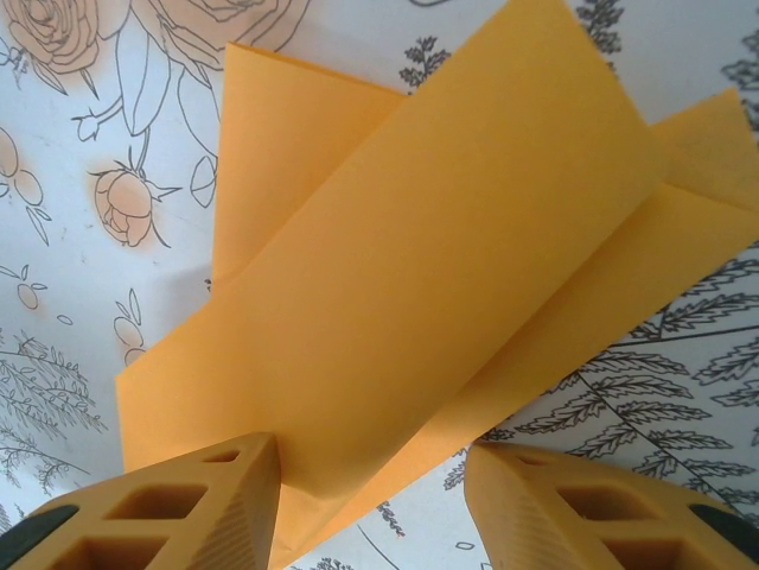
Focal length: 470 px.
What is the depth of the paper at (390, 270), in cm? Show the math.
True size ~ 7.4 cm
Endpoints: (234, 51), (497, 420)
Apparent size = sqrt((497 - 234)**2 + (420 - 51)**2) = 453 px
Depth = focal length * true size / apparent size = 470 * 7.4 / 453 = 7.7 cm
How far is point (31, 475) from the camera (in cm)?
18.5
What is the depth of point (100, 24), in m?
0.083
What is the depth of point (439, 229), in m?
0.063
